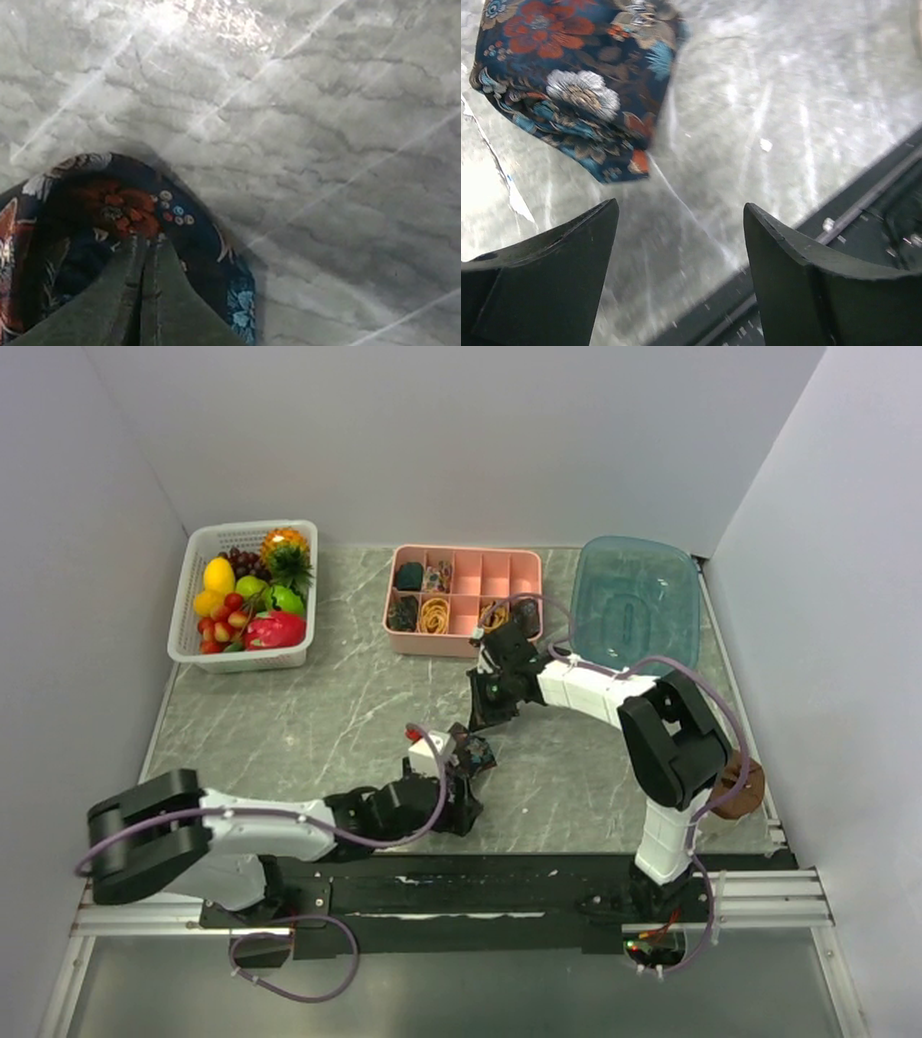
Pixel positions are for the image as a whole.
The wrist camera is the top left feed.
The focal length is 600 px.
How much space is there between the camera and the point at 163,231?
16.1cm

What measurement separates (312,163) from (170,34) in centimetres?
4.8

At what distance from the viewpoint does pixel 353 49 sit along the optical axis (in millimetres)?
137

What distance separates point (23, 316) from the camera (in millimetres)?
132

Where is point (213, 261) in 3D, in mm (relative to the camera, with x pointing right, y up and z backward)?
(-5, -24, -163)

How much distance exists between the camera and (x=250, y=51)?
14.5 cm

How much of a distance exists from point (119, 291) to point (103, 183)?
5.6cm

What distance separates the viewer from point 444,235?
14.9cm

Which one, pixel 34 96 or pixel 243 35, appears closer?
pixel 243 35

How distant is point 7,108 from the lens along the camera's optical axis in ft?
0.582

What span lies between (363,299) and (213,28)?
0.269 ft

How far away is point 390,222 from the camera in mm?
152

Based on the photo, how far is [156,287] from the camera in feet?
0.348

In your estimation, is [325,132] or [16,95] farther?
[16,95]

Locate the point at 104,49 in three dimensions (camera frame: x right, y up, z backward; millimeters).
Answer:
(-34, 33, -158)

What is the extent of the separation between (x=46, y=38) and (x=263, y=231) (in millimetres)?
80
